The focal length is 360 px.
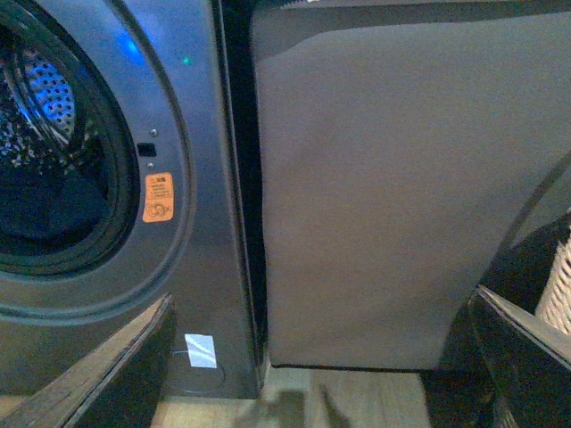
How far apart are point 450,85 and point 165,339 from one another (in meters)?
0.299

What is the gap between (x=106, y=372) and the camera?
0.069 m

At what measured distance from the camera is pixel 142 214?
0.384 metres

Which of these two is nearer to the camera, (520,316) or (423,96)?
(520,316)

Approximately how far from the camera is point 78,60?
0.995 ft

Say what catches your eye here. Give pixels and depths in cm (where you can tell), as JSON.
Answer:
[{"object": "porthole", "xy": [120, 178], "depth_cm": 37.0}, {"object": "washing machine", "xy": [211, 232]}, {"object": "orange sticker", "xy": [157, 197]}, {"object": "perforated drum", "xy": [45, 88], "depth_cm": 73.5}, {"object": "plain grey panel", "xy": [375, 195]}, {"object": "woven basket", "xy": [558, 285]}]

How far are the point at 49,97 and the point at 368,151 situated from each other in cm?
73.7

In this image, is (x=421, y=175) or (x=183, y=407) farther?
(x=183, y=407)

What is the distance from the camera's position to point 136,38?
0.946ft

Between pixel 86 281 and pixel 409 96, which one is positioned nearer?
pixel 409 96

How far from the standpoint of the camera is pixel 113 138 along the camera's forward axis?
343 mm

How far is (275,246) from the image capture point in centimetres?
41.8

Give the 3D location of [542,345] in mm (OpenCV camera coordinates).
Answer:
(54, 27, 74)

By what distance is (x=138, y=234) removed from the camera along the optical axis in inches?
15.77

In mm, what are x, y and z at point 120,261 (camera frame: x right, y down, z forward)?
(-199, 52, 426)

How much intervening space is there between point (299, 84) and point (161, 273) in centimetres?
26.8

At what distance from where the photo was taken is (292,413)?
548 mm

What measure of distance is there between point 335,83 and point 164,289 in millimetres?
307
